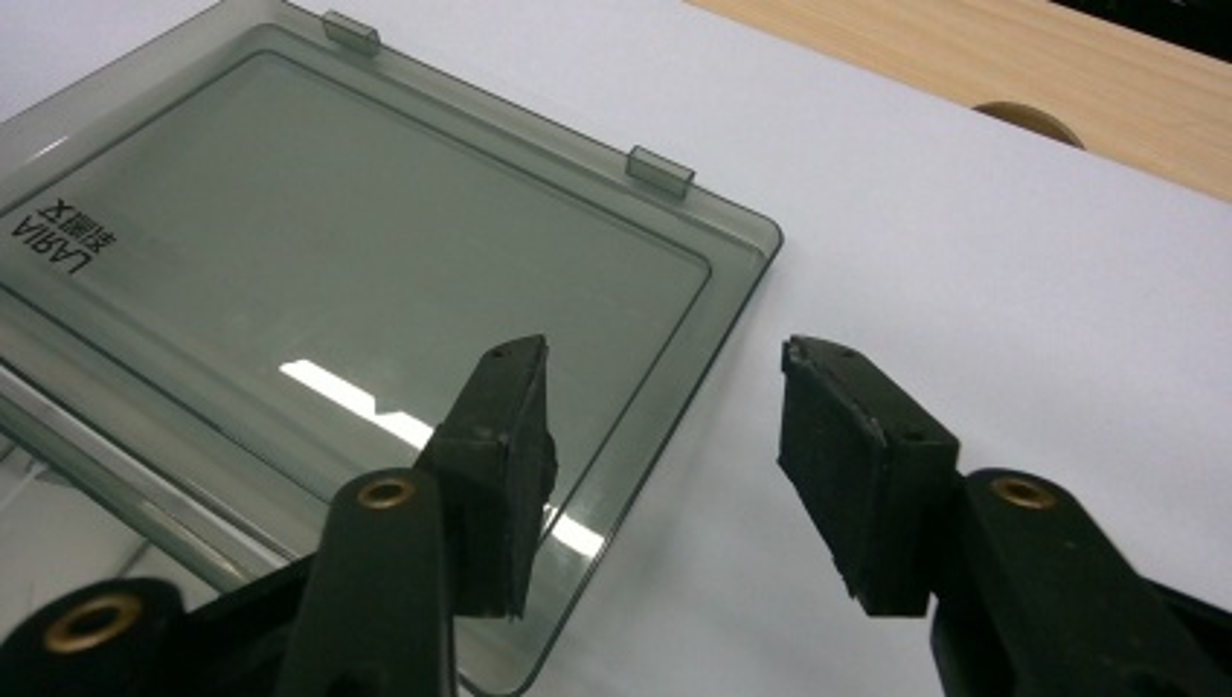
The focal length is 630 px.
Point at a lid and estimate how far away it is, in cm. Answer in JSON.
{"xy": [297, 222], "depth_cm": 18.7}
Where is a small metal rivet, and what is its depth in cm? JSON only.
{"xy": [106, 617], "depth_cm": 5.0}
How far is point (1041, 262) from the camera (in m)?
0.182
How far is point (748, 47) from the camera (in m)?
0.217
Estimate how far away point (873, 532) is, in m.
0.074
